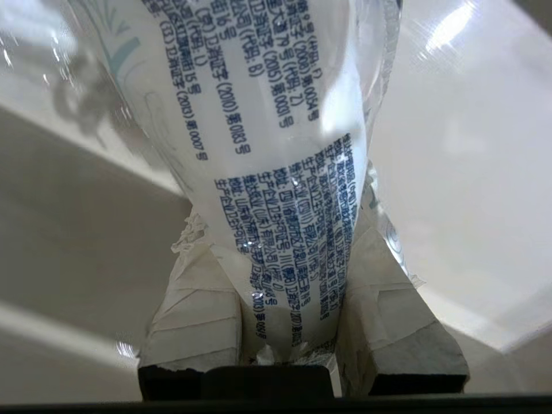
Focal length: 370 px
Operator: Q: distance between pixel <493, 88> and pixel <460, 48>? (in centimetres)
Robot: I get 4.0 centimetres.
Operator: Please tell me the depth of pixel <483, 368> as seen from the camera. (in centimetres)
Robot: Approximately 42.0 centimetres.
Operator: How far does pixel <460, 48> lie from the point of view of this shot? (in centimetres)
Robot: Roughly 24.6 centimetres.
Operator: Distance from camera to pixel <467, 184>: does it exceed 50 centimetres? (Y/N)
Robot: N
